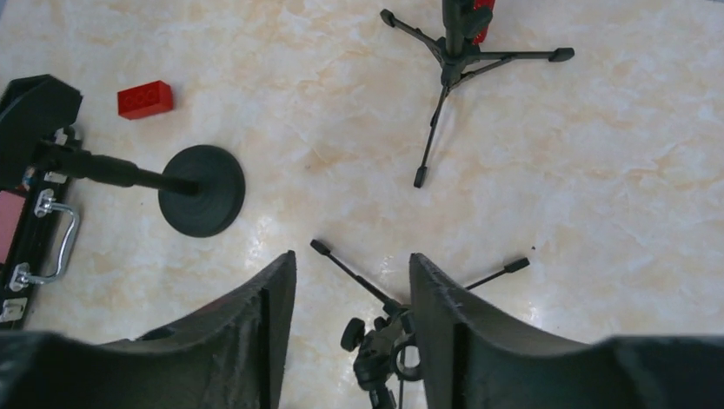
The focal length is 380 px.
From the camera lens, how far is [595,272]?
345mm

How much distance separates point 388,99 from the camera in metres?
0.41

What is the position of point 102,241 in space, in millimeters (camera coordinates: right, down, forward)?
(-331, 48, 476)

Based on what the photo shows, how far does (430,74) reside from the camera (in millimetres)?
402

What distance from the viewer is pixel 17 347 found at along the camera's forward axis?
3.3 centimetres

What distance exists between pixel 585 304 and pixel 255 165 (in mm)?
370

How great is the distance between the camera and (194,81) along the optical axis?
47.0cm

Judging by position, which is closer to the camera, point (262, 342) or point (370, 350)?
point (262, 342)

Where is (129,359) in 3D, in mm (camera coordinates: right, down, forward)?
(-27, 18, 42)

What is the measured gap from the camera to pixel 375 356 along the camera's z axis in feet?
0.67

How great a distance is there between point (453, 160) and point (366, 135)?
0.319 ft

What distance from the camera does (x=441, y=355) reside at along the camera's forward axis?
87mm

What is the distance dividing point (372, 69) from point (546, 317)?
1.020 ft

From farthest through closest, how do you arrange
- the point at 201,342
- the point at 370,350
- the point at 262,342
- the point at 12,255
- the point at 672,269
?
the point at 12,255, the point at 672,269, the point at 370,350, the point at 262,342, the point at 201,342

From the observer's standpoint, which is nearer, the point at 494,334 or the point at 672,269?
the point at 494,334

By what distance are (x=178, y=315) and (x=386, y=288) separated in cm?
25.1

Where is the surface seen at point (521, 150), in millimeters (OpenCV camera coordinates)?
(158, -54, 372)

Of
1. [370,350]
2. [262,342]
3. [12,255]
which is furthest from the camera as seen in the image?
[12,255]

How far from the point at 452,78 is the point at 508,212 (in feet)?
0.46

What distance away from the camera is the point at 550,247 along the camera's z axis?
357 millimetres

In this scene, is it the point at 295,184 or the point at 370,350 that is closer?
the point at 370,350

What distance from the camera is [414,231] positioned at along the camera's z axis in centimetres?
38.8

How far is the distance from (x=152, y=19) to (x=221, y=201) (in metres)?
0.28
